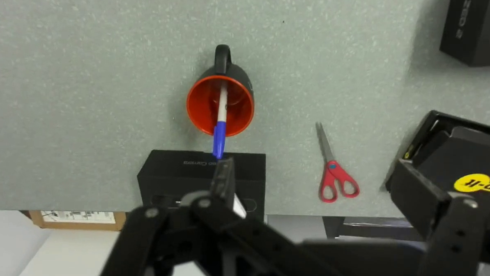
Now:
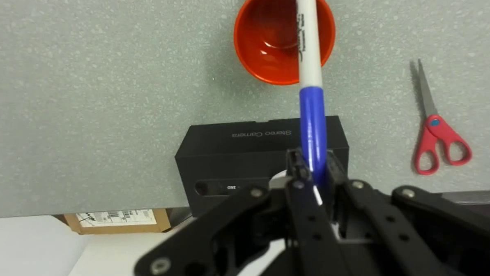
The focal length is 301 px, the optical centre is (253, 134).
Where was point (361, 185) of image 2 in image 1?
on the gripper
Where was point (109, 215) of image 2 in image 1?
[72, 212]
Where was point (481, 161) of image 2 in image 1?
[367, 196]
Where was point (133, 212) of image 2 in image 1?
[95, 212]
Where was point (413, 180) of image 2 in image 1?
[320, 205]
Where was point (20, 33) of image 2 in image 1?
[22, 67]
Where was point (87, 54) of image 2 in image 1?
[75, 88]
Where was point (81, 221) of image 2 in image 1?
[44, 215]
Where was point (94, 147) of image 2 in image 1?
[70, 159]
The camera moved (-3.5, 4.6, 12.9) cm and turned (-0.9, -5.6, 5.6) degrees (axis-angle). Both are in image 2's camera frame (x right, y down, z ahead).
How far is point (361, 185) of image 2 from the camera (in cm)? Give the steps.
Same point in image 1: it moves with the camera, so can't triangulate
Depth by eye: about 12.6 cm
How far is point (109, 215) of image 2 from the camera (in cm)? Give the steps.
Same point in image 1: (72, 212)
Lens distortion: small
Without the rotation = (72, 212) rotated by (0.9, 5.6, -5.6) degrees = (118, 218)
Parallax in x = 118 - 109 = 9 px, too small to triangulate
Depth by eye: about 74.6 cm
